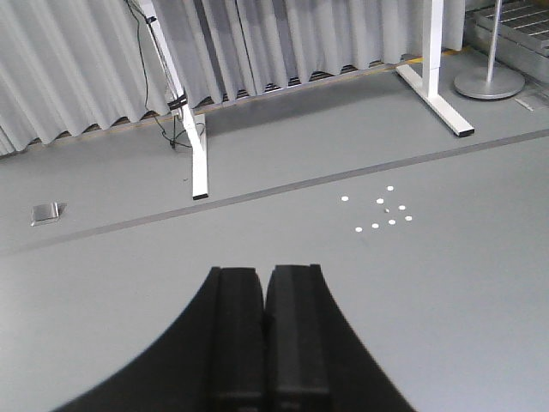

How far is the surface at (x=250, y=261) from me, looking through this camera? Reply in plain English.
That's 1.36 m.

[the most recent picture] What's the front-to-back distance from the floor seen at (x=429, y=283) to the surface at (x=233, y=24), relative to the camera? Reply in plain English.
About 0.86 m.

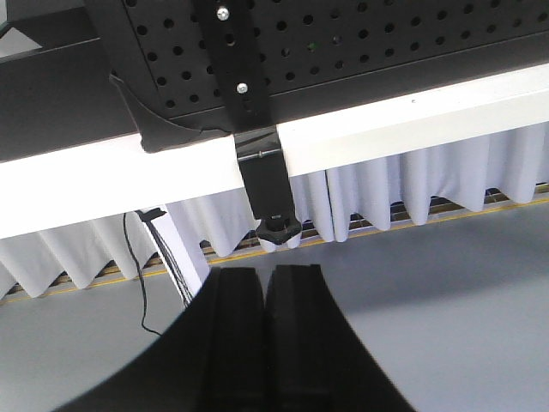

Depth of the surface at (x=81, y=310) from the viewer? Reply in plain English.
It's roughly 1.35 m from the lens.

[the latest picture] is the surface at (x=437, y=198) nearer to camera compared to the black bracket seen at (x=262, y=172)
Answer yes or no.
no

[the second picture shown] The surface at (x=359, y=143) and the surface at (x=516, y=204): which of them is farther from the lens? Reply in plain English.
The surface at (x=516, y=204) is more distant.

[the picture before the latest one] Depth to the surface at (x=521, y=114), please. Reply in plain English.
I'd say 1.68 m.

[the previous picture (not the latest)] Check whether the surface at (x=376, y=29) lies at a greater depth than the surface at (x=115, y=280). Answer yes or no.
yes

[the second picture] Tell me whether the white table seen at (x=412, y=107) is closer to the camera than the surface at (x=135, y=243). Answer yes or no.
yes

